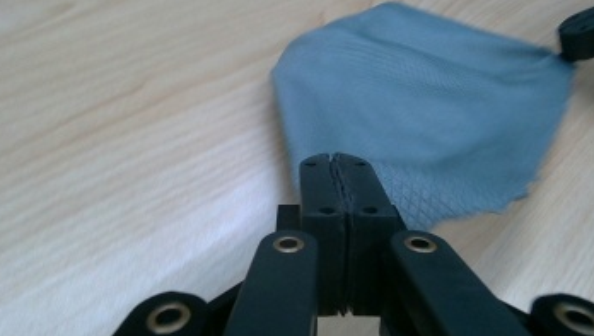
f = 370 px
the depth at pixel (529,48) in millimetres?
247mm.
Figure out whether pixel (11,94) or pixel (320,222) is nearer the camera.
Pixel (320,222).
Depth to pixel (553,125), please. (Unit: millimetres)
214mm.
